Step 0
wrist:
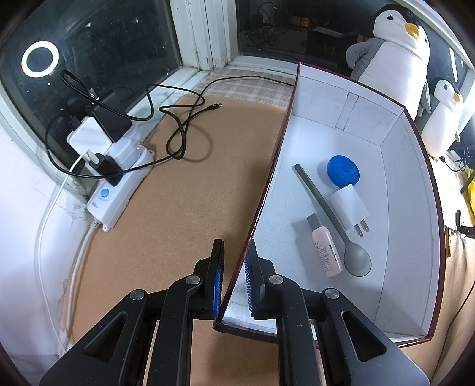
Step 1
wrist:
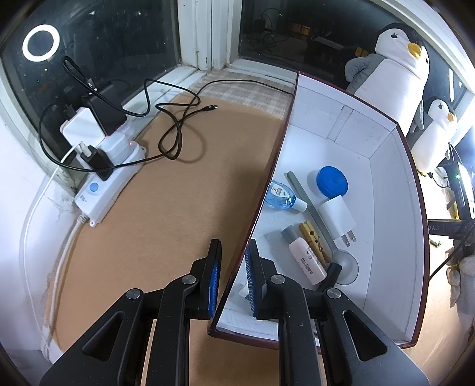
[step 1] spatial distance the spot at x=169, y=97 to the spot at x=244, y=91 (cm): 15.9
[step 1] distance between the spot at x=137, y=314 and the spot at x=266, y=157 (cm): 24.4
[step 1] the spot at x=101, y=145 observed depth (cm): 18.5
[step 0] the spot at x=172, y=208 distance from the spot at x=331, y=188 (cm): 20.7
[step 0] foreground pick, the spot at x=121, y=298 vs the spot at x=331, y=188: spot at x=121, y=298
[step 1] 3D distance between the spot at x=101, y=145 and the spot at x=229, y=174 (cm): 18.1
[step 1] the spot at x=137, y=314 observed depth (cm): 5.5
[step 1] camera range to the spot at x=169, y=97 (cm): 31.7
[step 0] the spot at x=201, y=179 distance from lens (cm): 23.6
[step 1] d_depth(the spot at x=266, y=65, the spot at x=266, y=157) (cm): 12.5
